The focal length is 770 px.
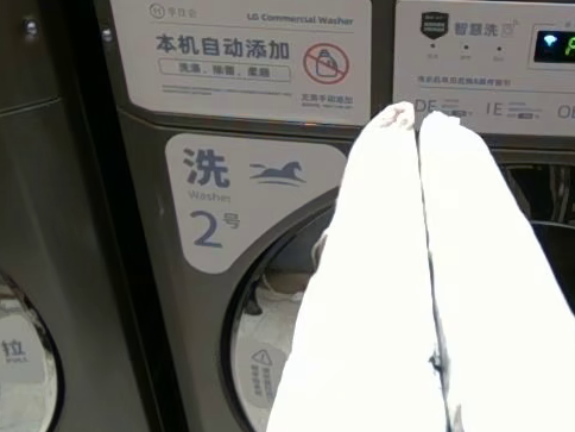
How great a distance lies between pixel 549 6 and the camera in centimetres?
49.9

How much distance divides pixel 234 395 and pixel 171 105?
35.3 cm

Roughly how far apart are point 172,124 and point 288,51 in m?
0.12

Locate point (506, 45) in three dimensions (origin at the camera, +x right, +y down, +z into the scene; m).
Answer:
(0.151, -0.117, 0.521)

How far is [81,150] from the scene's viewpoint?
2.275ft

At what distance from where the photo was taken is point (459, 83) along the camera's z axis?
0.55 metres

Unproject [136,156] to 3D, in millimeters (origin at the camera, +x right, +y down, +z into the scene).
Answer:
(-124, -50, 660)

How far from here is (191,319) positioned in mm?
766

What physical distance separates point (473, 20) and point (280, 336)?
0.36m

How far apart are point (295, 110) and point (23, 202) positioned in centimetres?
27.6

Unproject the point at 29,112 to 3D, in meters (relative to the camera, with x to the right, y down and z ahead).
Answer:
(-0.209, -0.085, 0.652)

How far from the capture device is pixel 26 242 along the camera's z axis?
73.9 cm

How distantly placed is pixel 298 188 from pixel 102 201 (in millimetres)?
204

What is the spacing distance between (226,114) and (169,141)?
0.189 ft

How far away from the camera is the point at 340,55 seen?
1.801ft

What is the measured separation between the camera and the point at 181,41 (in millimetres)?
566

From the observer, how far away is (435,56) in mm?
536

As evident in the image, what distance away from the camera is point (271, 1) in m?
0.53
